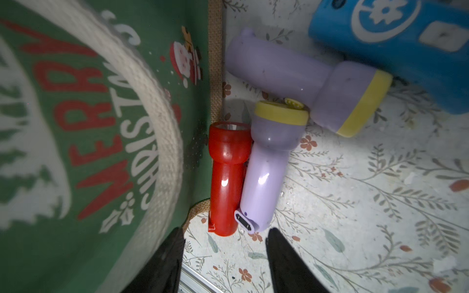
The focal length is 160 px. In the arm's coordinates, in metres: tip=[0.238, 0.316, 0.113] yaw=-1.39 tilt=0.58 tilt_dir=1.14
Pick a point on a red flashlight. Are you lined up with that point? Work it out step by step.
Red flashlight: at (230, 141)
Where the gripper would land: (261, 193)
Error right in the picture ≈ -0.028 m
Error up in the picture ≈ 0.045 m
Picture right, in the arm's axes = (cos(yaw), sin(yaw)) = (cos(-1.39), sin(-1.39)) = (0.180, -0.984)
Picture up, in the arm's axes = (-sin(yaw), cos(yaw)) = (0.984, 0.180)
Move = error right × picture right + error up × picture up = -0.028 × (0.180, -0.984) + 0.045 × (0.984, 0.180) = (0.039, 0.036) m
Goal = tip + move = (0.238, 0.316) + (0.039, 0.036) = (0.277, 0.352) m
Distance to move = √(0.039² + 0.036²) = 0.053 m
Lined up (within 0.02 m)? 0.053 ≥ 0.02, so no
